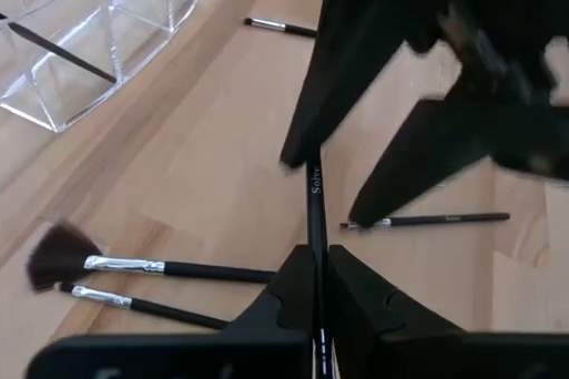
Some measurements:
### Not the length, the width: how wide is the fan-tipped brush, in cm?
3.0 cm

